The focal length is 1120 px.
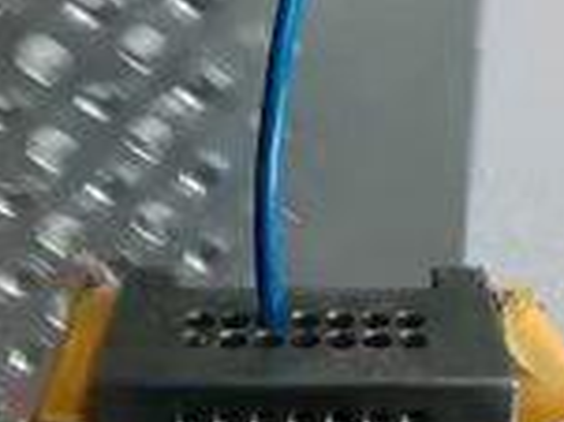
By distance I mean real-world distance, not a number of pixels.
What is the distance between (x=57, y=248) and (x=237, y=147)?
0.144 ft

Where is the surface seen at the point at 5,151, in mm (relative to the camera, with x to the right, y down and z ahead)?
(-56, -12, 227)

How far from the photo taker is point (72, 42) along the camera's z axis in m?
0.22

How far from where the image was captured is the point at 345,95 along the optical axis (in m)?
0.24

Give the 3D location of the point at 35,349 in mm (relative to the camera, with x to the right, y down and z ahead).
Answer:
(-54, 30, 250)

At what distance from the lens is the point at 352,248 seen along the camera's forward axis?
0.842 feet

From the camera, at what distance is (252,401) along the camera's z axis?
10.4cm

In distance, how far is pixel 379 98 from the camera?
0.24 m

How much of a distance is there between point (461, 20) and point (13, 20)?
3.64 inches

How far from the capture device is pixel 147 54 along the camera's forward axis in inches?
8.84

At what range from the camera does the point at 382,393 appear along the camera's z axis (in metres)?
0.10

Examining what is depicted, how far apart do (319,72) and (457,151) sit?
0.04 meters

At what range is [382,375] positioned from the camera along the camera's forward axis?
0.10 m

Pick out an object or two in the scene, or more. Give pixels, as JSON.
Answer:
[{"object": "blue cable", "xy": [270, 214]}]
